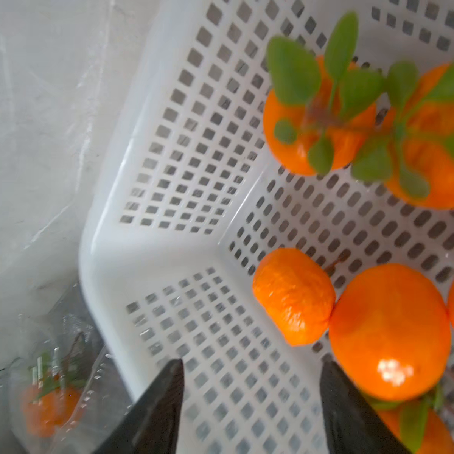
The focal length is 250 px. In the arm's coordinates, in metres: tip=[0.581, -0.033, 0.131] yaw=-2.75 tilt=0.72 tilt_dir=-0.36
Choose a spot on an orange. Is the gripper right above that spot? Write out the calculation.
Orange: pixel (388, 324)
Where the gripper would land: (311, 324)
Error right in the image ~ 0.039 m
Error up in the image ~ 0.011 m
Image right, in the arm's axes = (cos(yaw), sin(yaw)) = (cos(-2.75), sin(-2.75)) = (-0.924, -0.382)
Image up, in the arm's axes = (-sin(yaw), cos(yaw)) = (0.382, -0.924)
Move = error right * image right + error up * image up = 0.039 * (-0.924, -0.382) + 0.011 * (0.382, -0.924) = (-0.032, -0.025) m
Target = tip + move = (0.581, -0.033) + (-0.032, -0.025) = (0.549, -0.058) m
Length of the move = sqrt((-0.032)**2 + (-0.025)**2) = 0.041 m
Lined up (within 0.02 m)? 0.041 >= 0.02, so no
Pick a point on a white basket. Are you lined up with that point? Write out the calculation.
White basket: pixel (199, 202)
Where the gripper would land: (311, 324)
Error right in the image ~ -0.097 m
Error up in the image ~ 0.070 m
Image right, in the arm's axes = (cos(yaw), sin(yaw)) = (cos(-2.75), sin(-2.75)) = (-0.924, -0.382)
Image up, in the arm's axes = (-sin(yaw), cos(yaw)) = (0.382, -0.924)
Move = error right * image right + error up * image up = -0.097 * (-0.924, -0.382) + 0.070 * (0.382, -0.924) = (0.116, -0.028) m
Target = tip + move = (0.581, -0.033) + (0.116, -0.028) = (0.697, -0.061) m
Length of the move = sqrt(0.116**2 + (-0.028)**2) = 0.119 m
Lined up (within 0.02 m)? 0.119 >= 0.02, so no
